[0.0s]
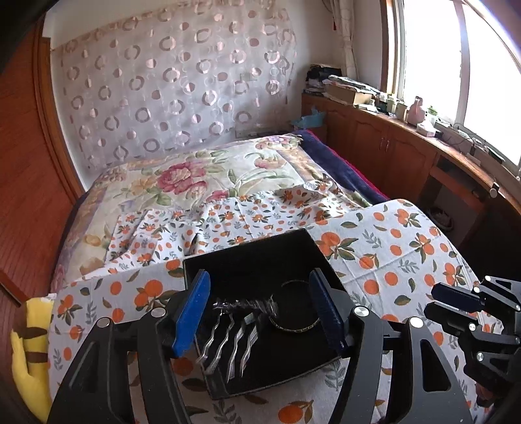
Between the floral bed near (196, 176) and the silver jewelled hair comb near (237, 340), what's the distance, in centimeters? about 90.0 cm
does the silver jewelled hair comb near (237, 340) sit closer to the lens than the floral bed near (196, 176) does yes
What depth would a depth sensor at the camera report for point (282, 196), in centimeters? about 78.8 cm
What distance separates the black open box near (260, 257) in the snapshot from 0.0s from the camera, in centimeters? about 20.0 cm
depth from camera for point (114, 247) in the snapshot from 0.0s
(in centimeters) about 59.1 cm
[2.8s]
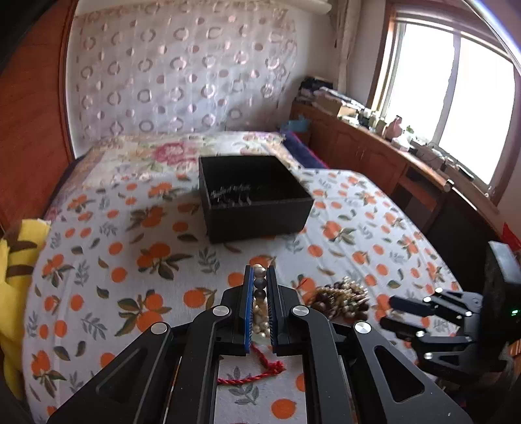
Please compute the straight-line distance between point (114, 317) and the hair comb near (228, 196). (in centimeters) about 22.2 cm
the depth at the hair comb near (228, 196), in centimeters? about 29.1 cm
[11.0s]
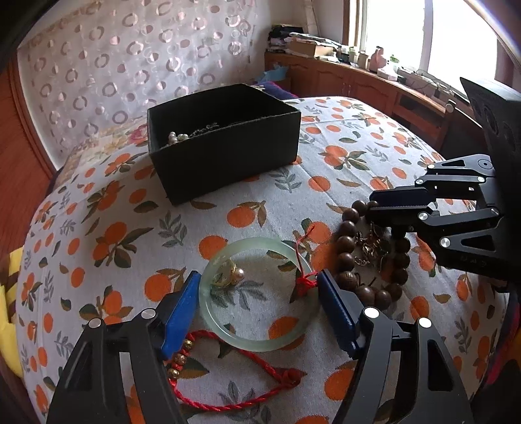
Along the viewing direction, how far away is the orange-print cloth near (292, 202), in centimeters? about 16.5 cm
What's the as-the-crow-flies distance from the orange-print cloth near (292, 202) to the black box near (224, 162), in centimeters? about 6.5 cm
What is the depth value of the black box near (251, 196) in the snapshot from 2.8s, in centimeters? about 29.9 cm
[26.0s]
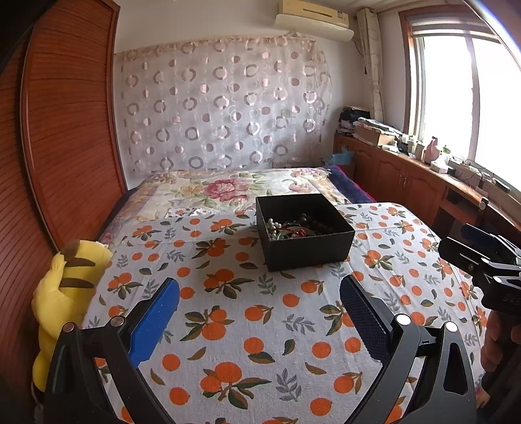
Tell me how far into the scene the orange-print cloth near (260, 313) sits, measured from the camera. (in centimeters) about 22.4 cm
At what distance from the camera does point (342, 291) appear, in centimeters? about 10.7 cm
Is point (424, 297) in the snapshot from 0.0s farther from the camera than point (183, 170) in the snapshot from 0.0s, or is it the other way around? point (183, 170) in the snapshot from 0.0s
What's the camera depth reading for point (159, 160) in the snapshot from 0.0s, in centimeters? about 111.3 cm
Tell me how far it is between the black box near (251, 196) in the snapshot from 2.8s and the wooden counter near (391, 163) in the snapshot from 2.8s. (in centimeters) about 130.5 cm
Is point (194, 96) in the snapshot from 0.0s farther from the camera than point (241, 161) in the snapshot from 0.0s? yes
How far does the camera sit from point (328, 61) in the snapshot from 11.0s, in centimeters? about 114.7 cm
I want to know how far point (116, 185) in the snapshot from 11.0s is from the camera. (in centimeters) about 19.0 cm
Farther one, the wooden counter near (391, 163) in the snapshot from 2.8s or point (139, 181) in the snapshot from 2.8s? the wooden counter near (391, 163) in the snapshot from 2.8s
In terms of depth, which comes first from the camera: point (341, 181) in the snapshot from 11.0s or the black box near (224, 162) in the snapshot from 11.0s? the black box near (224, 162) in the snapshot from 11.0s
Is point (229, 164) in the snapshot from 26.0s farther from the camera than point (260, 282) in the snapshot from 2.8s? yes
